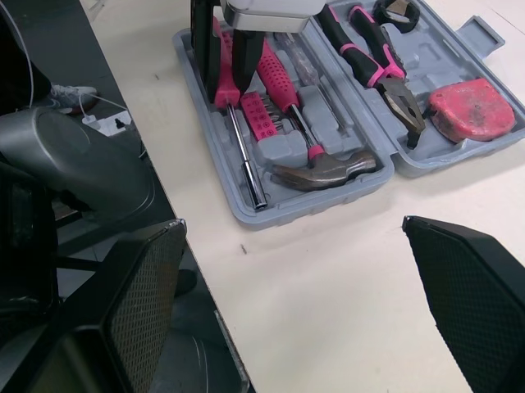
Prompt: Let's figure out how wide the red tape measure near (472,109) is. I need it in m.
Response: That'd be about 0.062 metres.

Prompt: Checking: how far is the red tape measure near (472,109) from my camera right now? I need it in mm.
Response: That's 249 millimetres.

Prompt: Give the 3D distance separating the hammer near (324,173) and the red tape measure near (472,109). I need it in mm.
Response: About 133 millimetres apart.

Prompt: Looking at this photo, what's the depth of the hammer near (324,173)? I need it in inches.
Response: That's 9.0 inches.

